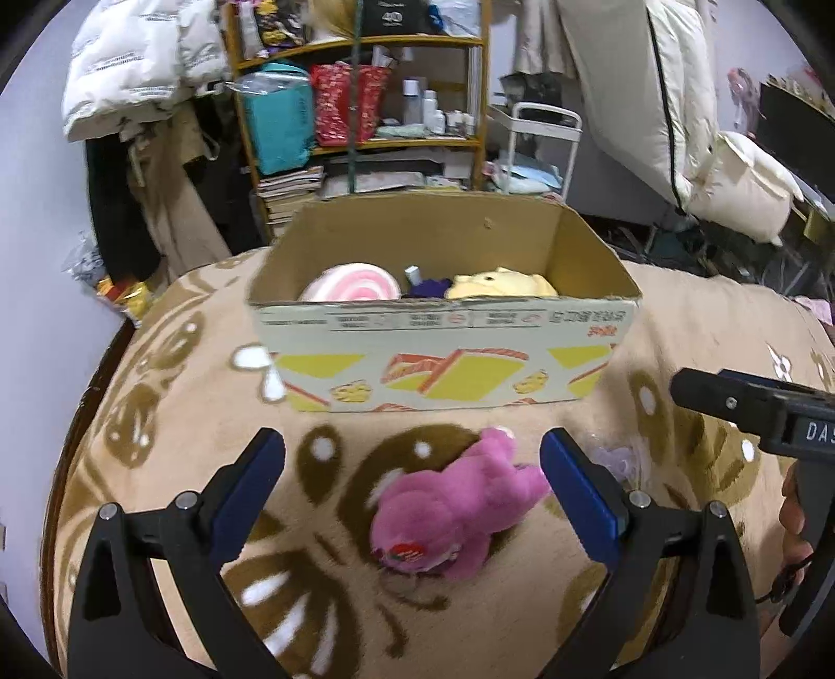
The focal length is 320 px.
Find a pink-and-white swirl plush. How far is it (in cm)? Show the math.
Pixel: (355, 285)
Edges: (310, 284), (395, 280)
Span in the image = √((395 − 310)² + (284 − 280)²) = 85 px
Physical span ≈ 6.2 cm
Distance = focal length × physical span ÷ span in the image = 320 × 6.2 ÷ 85 = 23.3 cm
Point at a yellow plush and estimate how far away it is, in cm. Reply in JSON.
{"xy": [501, 285], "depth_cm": 25.5}
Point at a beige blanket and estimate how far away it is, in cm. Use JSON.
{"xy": [183, 470], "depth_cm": 19.9}
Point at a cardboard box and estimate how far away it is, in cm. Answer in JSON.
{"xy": [444, 361], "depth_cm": 19.5}
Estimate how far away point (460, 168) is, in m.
0.92
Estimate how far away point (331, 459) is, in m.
0.21
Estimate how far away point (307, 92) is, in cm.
62.6
